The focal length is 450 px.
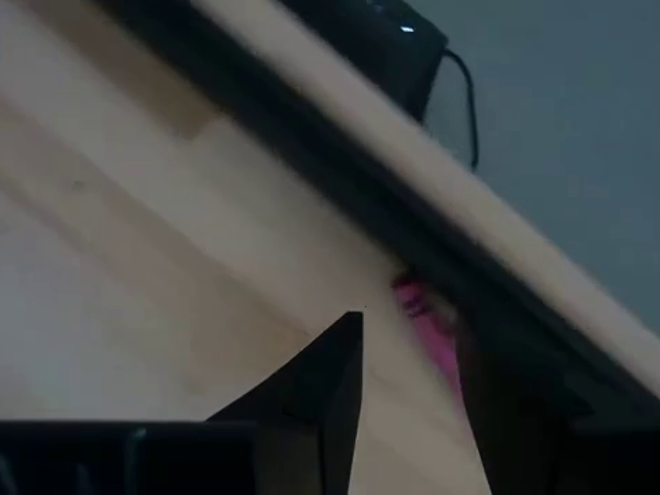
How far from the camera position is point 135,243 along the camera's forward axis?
6.22 inches

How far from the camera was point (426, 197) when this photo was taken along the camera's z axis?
5.60 inches

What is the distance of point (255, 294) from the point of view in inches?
6.21

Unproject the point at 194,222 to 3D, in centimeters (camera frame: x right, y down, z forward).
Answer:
(-4.6, -0.8, 15.8)

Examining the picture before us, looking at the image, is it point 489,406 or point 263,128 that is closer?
point 489,406

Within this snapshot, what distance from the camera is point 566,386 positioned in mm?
64

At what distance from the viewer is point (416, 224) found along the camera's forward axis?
0.141 meters

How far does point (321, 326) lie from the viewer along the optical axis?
6.20 inches

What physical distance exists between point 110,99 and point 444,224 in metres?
0.121

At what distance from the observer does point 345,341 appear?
0.085 metres

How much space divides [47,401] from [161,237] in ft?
0.214

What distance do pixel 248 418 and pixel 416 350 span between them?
10.8 centimetres

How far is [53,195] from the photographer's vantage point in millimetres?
158

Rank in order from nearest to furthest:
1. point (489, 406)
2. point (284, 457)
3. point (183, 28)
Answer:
point (284, 457), point (489, 406), point (183, 28)

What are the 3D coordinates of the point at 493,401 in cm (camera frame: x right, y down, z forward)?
(3.0, 2.8, 7.9)

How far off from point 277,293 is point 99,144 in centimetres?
7.9

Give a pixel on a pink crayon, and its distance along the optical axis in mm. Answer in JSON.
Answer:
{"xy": [434, 330], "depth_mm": 154}

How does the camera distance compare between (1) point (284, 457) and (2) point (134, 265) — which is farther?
(2) point (134, 265)
